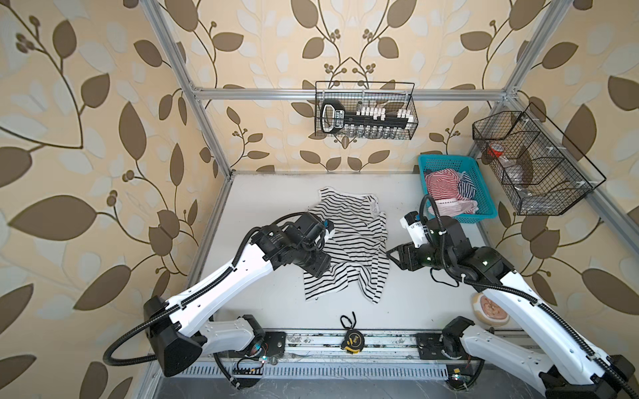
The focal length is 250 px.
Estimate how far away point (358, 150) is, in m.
1.161
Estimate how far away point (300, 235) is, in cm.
54.7
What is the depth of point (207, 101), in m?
0.977
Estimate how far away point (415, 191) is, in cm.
112.8
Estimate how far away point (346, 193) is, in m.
1.152
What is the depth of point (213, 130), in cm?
109.3
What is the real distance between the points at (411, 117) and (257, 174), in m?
0.778
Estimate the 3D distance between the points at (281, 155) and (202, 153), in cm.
34.4
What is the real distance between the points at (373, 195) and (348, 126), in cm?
36.8
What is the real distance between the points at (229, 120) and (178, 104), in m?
0.194
